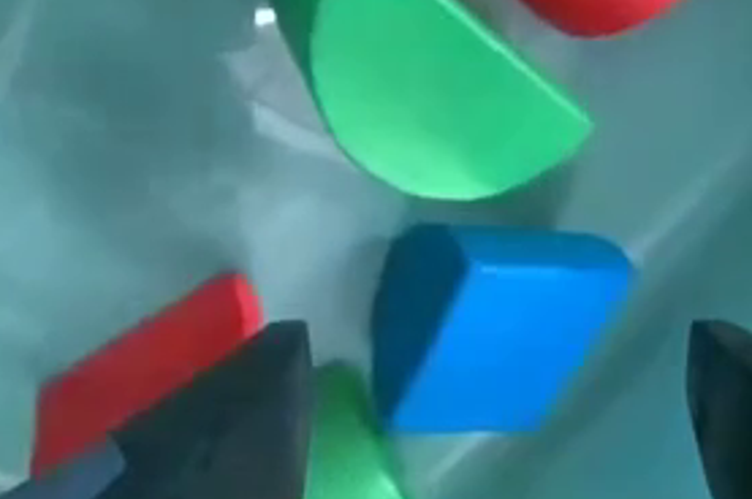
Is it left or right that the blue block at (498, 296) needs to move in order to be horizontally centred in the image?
left
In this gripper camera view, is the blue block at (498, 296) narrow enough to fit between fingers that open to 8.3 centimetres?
Yes
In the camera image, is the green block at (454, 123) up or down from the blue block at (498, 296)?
up
